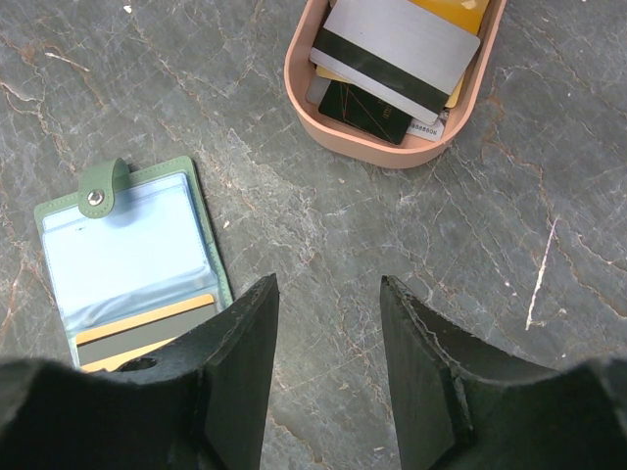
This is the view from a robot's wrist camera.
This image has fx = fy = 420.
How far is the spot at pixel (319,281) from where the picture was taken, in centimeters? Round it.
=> 25 cm
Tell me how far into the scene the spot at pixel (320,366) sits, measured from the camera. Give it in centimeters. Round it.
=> 25 cm
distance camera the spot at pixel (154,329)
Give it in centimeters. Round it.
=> 25 cm
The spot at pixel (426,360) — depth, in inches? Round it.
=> 3 in
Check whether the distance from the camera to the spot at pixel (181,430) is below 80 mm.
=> yes
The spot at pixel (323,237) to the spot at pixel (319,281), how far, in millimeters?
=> 26 mm
